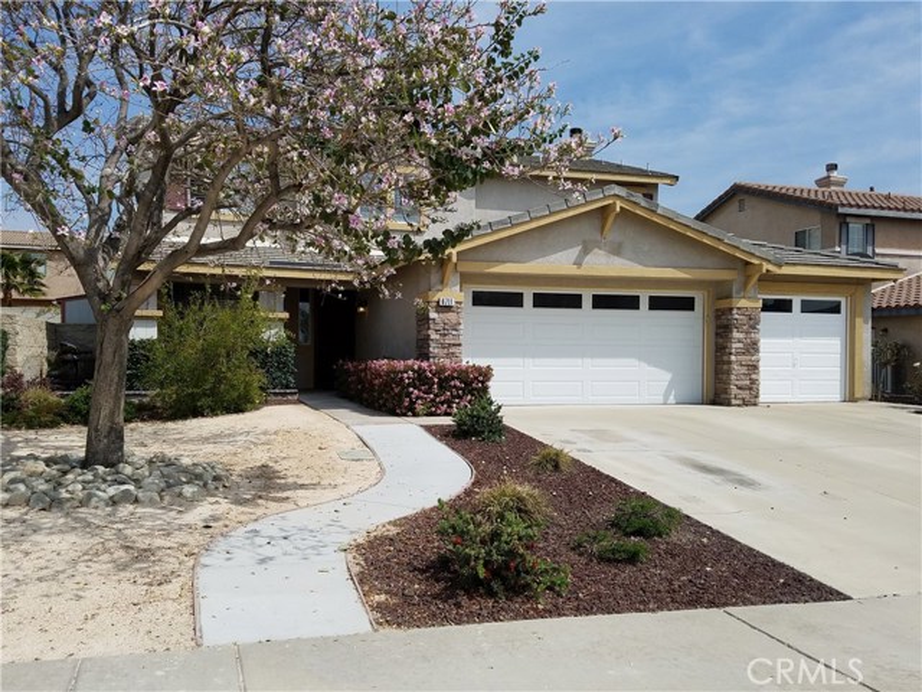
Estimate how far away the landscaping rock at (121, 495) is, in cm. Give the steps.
Endpoints: (109, 494), (137, 494)
Physical size ≈ 26.5 cm
Size in pixels = 137 - 109 = 28 px
Focal length ≈ 760 px
Depth = focal length × physical size / size in pixels = 760 × 26.5 / 28 = 719.3 cm
